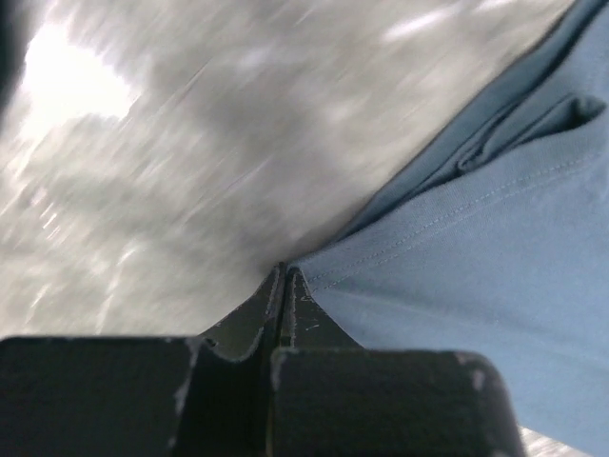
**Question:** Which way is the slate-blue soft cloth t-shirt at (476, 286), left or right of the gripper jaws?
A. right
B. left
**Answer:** A. right

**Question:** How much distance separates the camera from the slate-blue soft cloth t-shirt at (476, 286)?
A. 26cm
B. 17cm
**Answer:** B. 17cm

